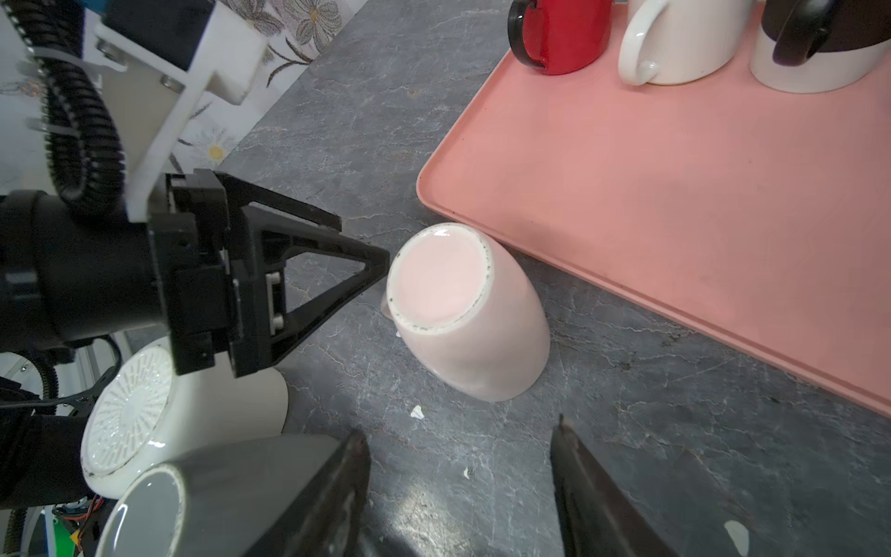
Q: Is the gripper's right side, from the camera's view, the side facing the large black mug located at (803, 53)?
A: yes
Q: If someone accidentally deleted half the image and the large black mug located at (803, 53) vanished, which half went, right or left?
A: right
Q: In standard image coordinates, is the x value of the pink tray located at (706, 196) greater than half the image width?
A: yes
